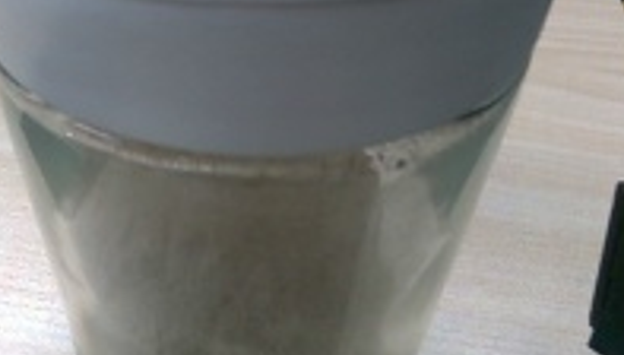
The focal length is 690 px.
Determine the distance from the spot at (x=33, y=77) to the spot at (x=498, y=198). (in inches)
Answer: around 6.7 inches
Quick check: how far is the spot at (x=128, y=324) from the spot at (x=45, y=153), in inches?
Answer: around 1.3 inches
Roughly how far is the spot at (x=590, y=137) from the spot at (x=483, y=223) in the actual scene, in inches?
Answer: around 2.3 inches
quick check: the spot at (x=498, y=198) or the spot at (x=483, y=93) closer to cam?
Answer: the spot at (x=483, y=93)
